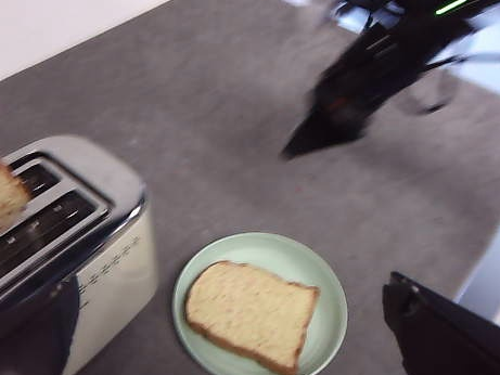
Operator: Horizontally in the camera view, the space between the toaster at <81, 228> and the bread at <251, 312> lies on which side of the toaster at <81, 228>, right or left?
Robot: Right.
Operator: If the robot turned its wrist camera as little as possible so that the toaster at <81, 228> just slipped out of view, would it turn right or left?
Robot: Right.
